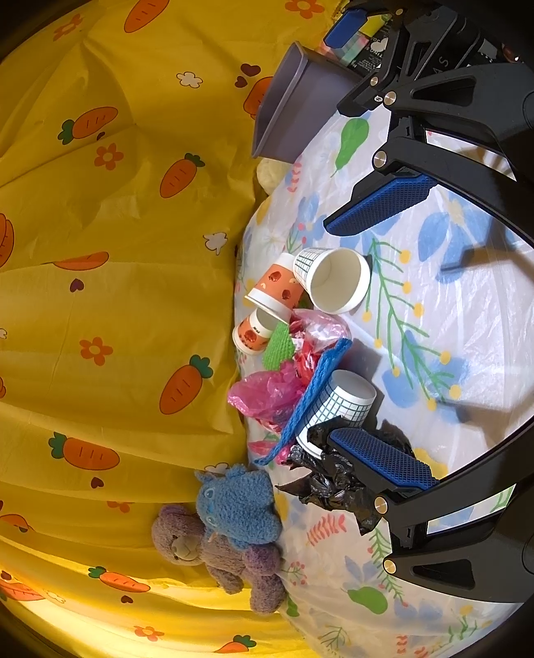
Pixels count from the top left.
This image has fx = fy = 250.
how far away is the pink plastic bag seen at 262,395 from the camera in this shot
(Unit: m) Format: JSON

{"estimate_m": 0.296}

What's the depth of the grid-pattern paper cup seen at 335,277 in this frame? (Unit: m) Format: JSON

{"estimate_m": 0.240}

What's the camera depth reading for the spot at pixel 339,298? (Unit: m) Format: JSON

{"estimate_m": 0.253}

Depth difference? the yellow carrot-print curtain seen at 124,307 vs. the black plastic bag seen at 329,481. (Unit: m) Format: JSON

{"estimate_m": 0.233}

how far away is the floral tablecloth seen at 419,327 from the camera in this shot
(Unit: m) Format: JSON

{"estimate_m": 0.184}

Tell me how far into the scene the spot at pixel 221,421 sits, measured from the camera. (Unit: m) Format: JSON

{"estimate_m": 0.525}

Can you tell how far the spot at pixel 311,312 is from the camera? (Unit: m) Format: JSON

{"estimate_m": 0.289}

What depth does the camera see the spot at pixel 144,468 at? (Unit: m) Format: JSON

{"estimate_m": 0.475}

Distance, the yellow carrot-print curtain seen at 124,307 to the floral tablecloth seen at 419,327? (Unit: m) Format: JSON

{"estimate_m": 0.500}

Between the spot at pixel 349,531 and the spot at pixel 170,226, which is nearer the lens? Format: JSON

{"estimate": "spot at pixel 349,531"}

